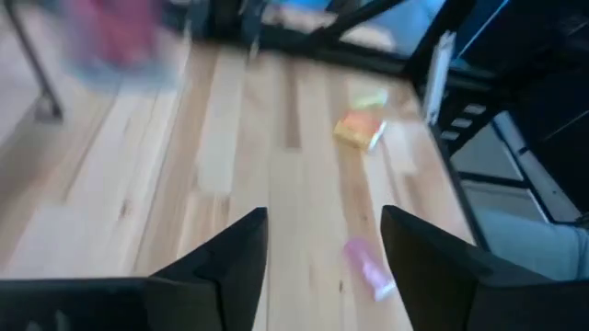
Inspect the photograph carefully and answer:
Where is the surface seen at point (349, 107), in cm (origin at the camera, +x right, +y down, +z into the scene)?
(8.5, -10.1, 49.0)

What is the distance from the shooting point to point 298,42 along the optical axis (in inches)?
20.21

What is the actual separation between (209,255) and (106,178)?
0.302 metres

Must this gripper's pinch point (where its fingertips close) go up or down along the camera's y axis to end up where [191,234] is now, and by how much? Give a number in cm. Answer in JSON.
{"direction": "down", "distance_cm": 4.8}

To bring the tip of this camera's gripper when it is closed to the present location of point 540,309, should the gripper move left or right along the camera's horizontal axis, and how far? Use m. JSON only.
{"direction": "right", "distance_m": 0.026}

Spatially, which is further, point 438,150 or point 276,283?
point 438,150

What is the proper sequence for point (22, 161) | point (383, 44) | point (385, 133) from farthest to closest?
point (383, 44) > point (385, 133) > point (22, 161)

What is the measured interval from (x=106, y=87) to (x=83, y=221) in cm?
19.0

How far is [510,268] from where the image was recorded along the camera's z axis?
0.201 ft

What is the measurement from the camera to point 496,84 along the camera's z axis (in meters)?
0.624

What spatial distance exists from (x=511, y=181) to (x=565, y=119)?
50.0 cm

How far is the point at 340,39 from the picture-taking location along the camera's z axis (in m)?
0.557

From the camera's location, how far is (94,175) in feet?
1.014

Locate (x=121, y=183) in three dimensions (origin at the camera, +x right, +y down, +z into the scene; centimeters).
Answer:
(-18.5, 1.6, 31.2)

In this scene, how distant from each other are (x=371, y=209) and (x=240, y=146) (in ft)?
0.605

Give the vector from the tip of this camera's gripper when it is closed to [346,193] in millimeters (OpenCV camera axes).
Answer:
(53, 13, 273)

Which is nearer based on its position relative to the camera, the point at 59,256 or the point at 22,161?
the point at 59,256

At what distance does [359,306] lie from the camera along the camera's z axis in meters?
0.301

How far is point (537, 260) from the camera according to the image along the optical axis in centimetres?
57.5

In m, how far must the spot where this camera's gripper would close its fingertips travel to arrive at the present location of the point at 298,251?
0.221

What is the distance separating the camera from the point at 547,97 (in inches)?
75.23

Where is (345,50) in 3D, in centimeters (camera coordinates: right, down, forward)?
(9.0, -22.2, 55.7)

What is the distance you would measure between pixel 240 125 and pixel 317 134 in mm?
111

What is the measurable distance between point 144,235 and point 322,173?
218 mm

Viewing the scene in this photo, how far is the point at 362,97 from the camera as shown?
1.692ft

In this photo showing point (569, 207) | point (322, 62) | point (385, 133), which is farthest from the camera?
point (569, 207)

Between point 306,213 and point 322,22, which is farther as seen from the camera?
point 322,22
